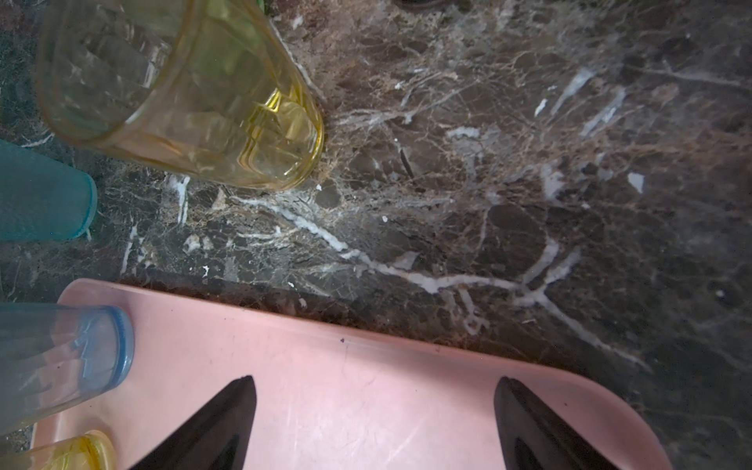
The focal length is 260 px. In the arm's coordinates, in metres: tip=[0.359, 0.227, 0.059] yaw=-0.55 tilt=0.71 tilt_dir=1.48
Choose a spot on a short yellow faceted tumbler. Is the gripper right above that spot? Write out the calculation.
Short yellow faceted tumbler: pixel (183, 93)
Going straight down, the gripper lands at: (399, 364)
Gap right in the picture ≈ -0.043 m
Gap up in the picture ≈ 0.091 m
Picture right, in the arm's axes = (cos(yaw), sin(yaw)) = (cos(-0.55), sin(-0.55)) = (0.853, -0.523)
Picture up, in the arm's axes = (-sin(yaw), cos(yaw)) = (0.523, 0.853)
Move = gap right × picture right + gap up × picture up = -0.043 × (0.853, -0.523) + 0.091 × (0.523, 0.853) = (0.011, 0.100) m
Target = tip + move = (0.359, 0.227) + (0.011, 0.100) = (0.370, 0.327) m
Length of the move = √(0.011² + 0.100²) = 0.101 m
Lined up (within 0.02 m)? 0.101 ≥ 0.02, so no
